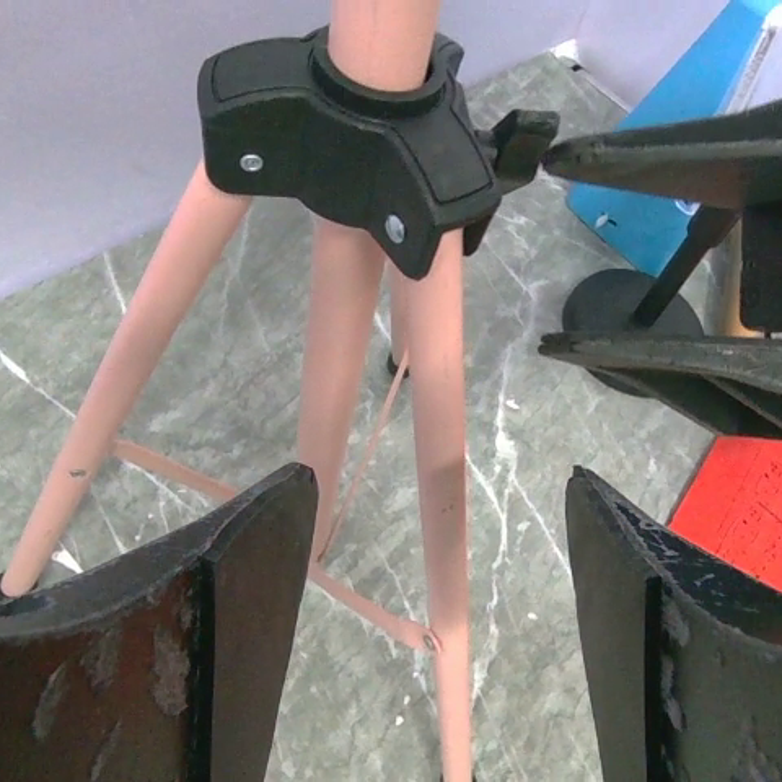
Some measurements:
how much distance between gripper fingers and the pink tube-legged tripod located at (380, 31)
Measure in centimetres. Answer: It's 8.6 cm.
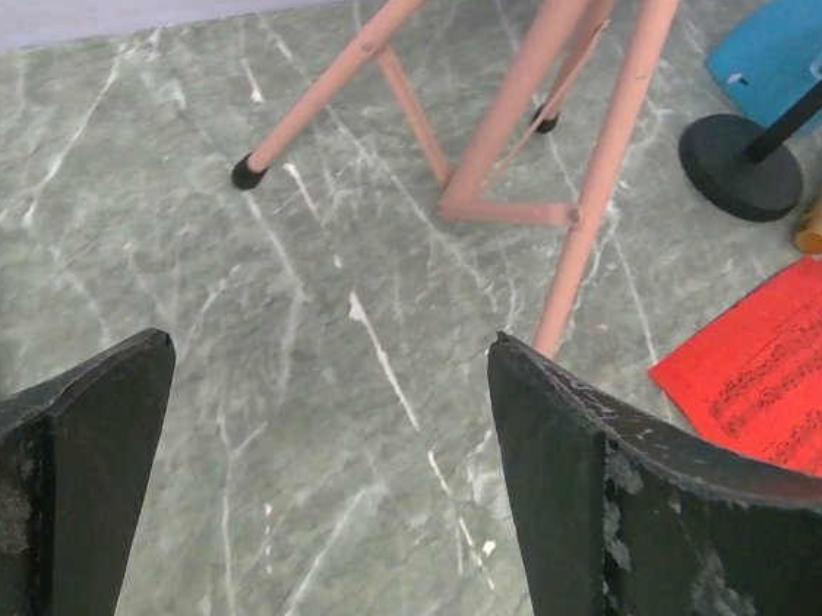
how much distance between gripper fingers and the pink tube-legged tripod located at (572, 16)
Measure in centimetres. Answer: It's 22.5 cm.
